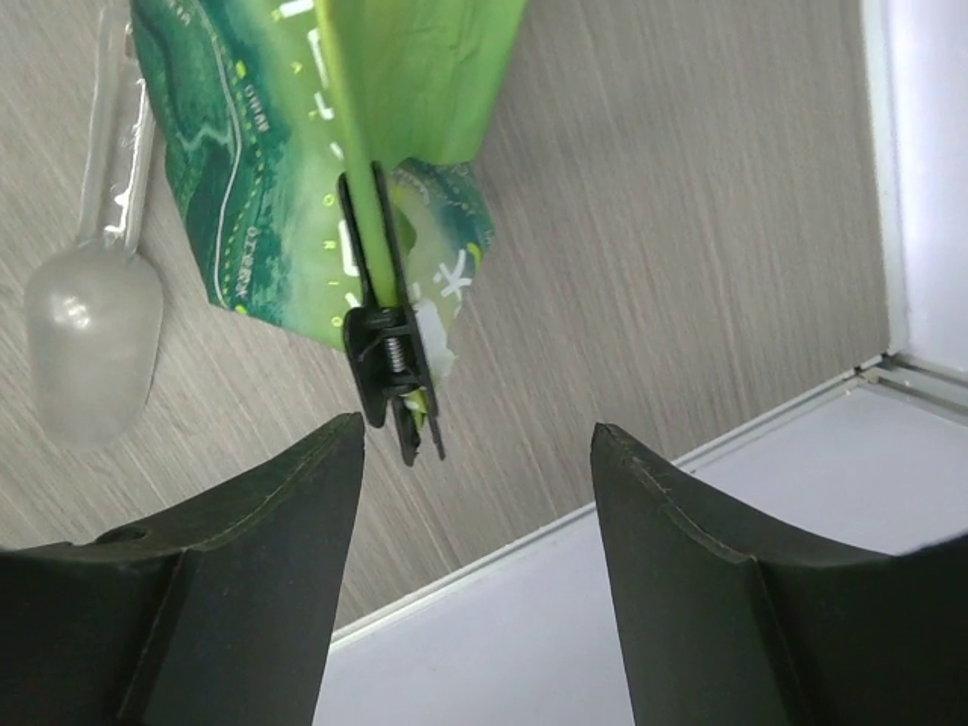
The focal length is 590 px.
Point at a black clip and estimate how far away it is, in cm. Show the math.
Location: (381, 336)
Opposite edges: (343, 326), (414, 310)
Apparent size = √((414 − 343)² + (326 − 310)²) = 73 px
Real size ≈ 2.0 cm
Depth = focal length × real size / apparent size = 590 × 2.0 / 73 = 16.2 cm
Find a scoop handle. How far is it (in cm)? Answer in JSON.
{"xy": [123, 121], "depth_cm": 30.1}
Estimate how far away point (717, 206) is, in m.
0.41
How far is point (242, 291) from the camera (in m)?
0.22
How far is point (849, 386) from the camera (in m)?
0.52
